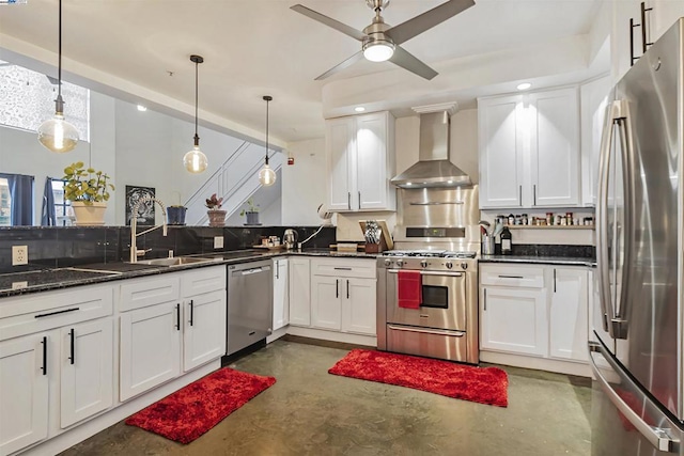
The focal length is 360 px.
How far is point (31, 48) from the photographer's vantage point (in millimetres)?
2842

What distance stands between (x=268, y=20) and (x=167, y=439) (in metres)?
2.83

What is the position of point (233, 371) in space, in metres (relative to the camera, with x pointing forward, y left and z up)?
(3.09, 0.92, -1.22)

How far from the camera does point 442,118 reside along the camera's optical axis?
388 centimetres

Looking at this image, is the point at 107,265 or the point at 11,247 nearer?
the point at 11,247

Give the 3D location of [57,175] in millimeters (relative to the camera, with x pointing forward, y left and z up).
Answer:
(6641, 5221, 960)

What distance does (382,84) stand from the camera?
11.9 ft

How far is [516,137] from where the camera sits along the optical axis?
11.3 feet

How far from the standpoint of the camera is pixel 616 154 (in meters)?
1.39

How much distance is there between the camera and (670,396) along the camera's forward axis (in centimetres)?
104

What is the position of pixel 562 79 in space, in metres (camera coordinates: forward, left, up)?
(3.13, -1.91, 1.28)

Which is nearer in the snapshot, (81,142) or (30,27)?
(30,27)

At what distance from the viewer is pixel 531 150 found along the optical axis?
3.40 meters

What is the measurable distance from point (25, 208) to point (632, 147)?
8.05 m

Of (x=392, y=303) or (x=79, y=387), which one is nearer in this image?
(x=79, y=387)

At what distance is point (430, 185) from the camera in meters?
3.89

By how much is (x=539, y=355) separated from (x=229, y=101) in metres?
4.17

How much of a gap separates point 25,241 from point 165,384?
4.38 ft

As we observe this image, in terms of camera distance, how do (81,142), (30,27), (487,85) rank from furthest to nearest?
(81,142) > (487,85) > (30,27)

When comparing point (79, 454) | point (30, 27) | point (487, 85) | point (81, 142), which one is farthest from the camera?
point (81, 142)

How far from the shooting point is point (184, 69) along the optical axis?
3.42m

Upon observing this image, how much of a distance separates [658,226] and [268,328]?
130 inches

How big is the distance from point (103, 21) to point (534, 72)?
3.39m
